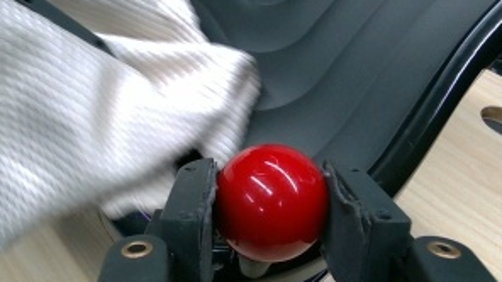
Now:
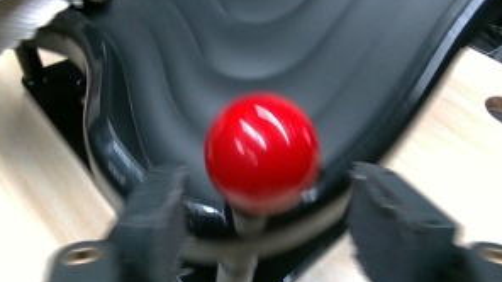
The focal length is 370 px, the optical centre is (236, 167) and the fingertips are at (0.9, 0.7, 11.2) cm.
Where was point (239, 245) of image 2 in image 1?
out of view
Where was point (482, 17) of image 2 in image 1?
[499, 42]
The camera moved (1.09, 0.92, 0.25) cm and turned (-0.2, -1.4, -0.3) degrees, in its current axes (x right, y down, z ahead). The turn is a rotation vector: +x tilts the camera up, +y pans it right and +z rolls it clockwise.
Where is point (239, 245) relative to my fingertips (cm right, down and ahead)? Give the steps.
In image 1: out of view, so can't triangulate
Estimated depth ~ 12.6 cm
Right of the camera = (x - centre x) * depth / focal length = (239 - 236) * 12.6 / 370 = 0.1 cm
Down from the camera = (y - centre y) * depth / focal length = (245 - 167) * 12.6 / 370 = 2.7 cm
Offset = (right, down, depth) - fingertips = (0.1, 2.7, 12.6) - (0.9, 0.7, 11.2) = (-0.8, 2.0, 1.4) cm
Is that point where the fingertips would close? no
